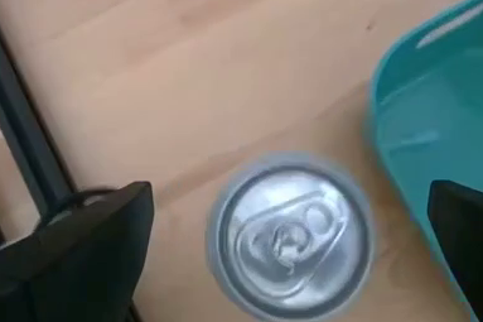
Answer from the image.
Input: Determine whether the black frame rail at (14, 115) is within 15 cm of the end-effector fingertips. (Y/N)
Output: N.
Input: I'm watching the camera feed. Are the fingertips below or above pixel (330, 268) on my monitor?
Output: Above.
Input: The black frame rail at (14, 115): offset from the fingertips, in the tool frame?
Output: 6.4 in to the left / 1.0 in down / 5.9 in forward.
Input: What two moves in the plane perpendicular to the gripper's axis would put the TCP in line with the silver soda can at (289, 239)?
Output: 0.1 in to the right / 1.1 in down.
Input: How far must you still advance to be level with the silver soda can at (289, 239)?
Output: 0.9 in.
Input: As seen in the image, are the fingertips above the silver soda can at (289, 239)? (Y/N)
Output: Y.
